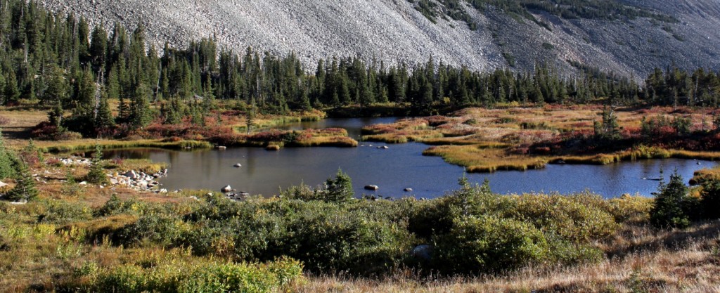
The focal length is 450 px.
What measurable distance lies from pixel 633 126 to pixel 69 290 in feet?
212

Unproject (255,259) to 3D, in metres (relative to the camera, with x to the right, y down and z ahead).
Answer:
(-2.89, 3.14, 12.41)

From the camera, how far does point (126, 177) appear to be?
121 feet

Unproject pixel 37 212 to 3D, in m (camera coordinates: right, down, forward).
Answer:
(-13.24, 2.71, 18.39)

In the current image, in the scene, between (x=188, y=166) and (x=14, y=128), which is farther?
(x=14, y=128)

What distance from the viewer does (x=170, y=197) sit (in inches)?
1076

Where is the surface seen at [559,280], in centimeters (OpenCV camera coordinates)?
(394, 266, 886)

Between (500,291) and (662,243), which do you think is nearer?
(500,291)

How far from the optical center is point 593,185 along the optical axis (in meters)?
33.8

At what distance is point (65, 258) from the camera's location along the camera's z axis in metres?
11.5

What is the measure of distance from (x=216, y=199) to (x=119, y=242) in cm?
555

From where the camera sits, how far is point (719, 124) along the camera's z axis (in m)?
49.2

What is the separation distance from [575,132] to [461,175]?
24.7 meters

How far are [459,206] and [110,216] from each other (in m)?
13.7

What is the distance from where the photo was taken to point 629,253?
36.9 feet

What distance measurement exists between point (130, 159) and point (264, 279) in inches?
1766

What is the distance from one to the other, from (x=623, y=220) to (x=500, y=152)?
32598 millimetres

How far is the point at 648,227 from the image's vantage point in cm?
1420

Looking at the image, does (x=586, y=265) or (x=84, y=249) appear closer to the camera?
(x=586, y=265)

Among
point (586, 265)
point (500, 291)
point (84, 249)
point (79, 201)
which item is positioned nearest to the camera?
point (500, 291)

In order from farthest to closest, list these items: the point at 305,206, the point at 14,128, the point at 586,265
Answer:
the point at 14,128
the point at 305,206
the point at 586,265

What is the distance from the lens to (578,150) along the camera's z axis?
46.8m

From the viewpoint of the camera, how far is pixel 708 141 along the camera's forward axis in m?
46.9
